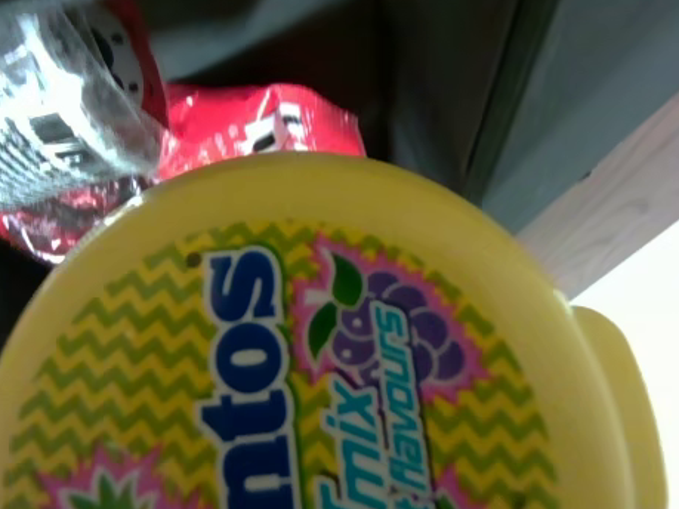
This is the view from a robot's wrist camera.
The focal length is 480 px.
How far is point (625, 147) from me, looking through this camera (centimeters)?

32.2 cm

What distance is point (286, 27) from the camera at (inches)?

6.4 in

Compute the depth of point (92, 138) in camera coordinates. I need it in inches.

3.6 in

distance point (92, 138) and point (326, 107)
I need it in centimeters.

8.3 cm

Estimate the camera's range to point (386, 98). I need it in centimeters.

21.2 cm

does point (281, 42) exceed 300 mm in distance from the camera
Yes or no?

no

